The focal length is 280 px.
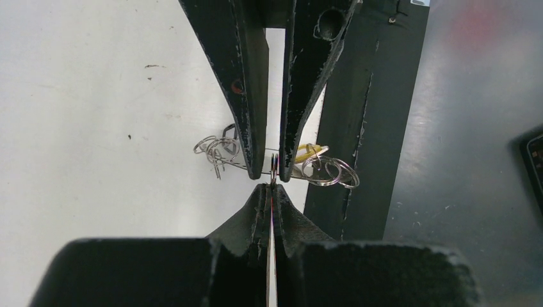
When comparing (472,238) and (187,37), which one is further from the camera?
(472,238)

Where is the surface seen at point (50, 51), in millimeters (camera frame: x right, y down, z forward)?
(-281, -131, 343)

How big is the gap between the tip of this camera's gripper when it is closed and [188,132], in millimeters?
253

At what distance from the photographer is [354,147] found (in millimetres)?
397

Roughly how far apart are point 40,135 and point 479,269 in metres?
0.669

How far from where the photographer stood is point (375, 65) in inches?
15.27

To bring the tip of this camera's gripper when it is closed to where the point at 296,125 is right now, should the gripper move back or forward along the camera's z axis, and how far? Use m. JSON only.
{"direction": "back", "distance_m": 0.036}

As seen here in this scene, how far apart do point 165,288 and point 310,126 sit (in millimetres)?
367

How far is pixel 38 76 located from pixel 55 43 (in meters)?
0.047

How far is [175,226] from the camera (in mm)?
381

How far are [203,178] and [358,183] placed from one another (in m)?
0.219

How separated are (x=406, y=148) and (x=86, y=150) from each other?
1.444 ft

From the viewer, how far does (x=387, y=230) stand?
415 mm

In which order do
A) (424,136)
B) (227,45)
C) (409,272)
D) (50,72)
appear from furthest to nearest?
1. (424,136)
2. (50,72)
3. (227,45)
4. (409,272)

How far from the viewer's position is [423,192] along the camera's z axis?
41.5cm

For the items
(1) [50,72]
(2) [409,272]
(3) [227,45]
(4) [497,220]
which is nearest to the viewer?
(2) [409,272]

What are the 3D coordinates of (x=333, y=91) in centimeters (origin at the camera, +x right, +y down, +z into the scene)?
(8.0, -9.0, 38.6)

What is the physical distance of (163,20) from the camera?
13.89 inches

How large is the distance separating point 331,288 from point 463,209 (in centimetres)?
49.1

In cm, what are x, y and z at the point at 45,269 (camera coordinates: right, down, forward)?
(-31.1, 15.3, 37.0)

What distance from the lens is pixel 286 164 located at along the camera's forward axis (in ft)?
0.420

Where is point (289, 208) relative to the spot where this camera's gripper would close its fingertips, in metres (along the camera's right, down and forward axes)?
(0.007, 0.002, -0.044)

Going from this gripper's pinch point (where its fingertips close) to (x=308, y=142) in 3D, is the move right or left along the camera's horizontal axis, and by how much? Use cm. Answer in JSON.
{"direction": "right", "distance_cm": 4.7}

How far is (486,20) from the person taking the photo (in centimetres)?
40.0

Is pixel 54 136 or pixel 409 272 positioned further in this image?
pixel 54 136

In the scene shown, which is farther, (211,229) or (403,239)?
(403,239)

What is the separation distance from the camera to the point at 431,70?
0.398 metres
